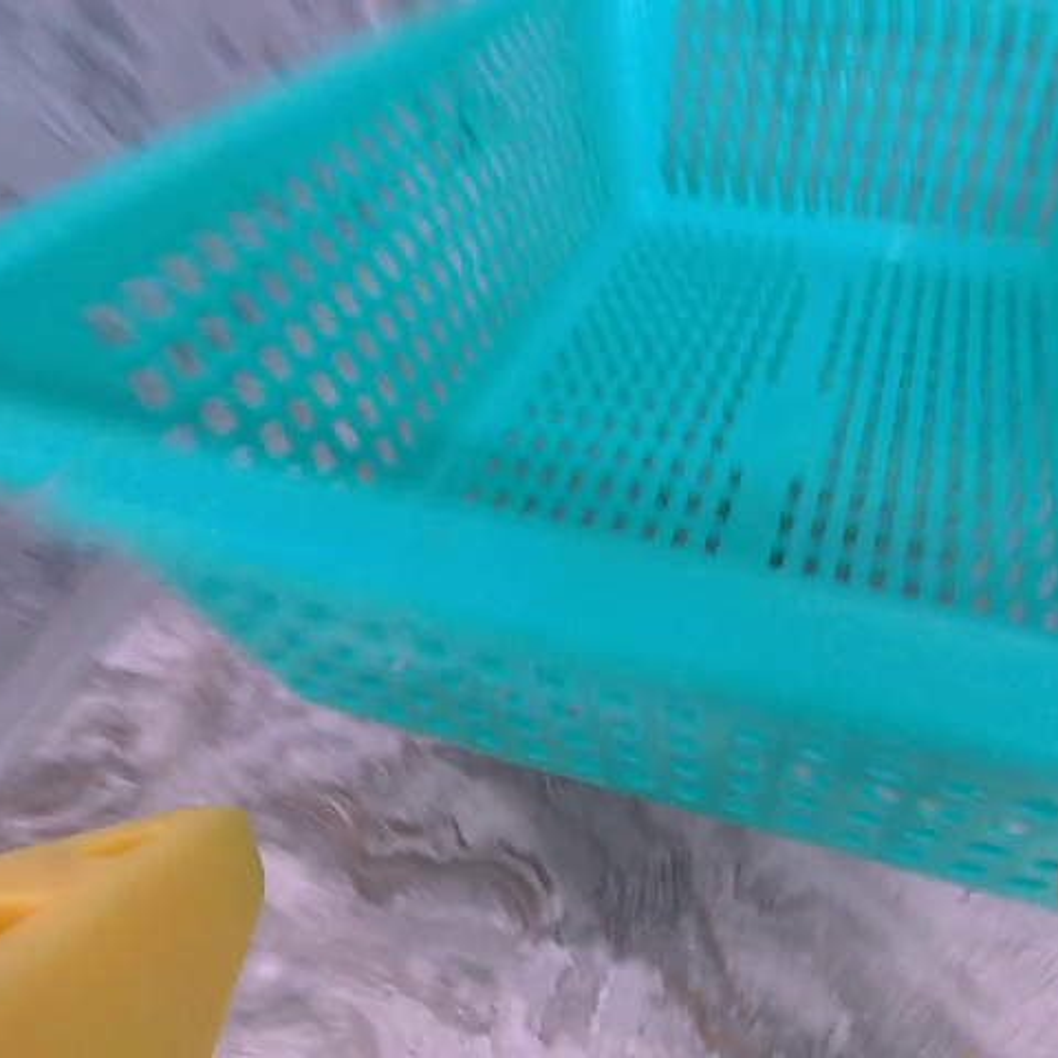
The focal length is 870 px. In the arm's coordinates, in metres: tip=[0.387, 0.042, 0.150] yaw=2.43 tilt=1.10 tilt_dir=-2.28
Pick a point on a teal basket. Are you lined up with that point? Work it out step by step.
Teal basket: at (594, 596)
Going straight down, the gripper lands at: (651, 1037)
Gap right in the picture ~ -0.007 m
Gap up in the picture ~ 0.023 m
Picture right, in the arm's axes = (cos(yaw), sin(yaw)) = (cos(2.43), sin(2.43)) = (-0.757, 0.653)
Picture up, in the arm's axes = (-sin(yaw), cos(yaw)) = (-0.653, -0.757)
Move = gap right * picture right + gap up * picture up = -0.007 * (-0.757, 0.653) + 0.023 * (-0.653, -0.757) = (-0.010, -0.022) m
New position = tip + move = (0.387, 0.042) + (-0.010, -0.022) = (0.377, 0.020) m
Distance to move = sqrt((-0.010)**2 + (-0.022)**2) = 0.024 m
Lined up (within 0.02 m)? 0.024 >= 0.02, so no
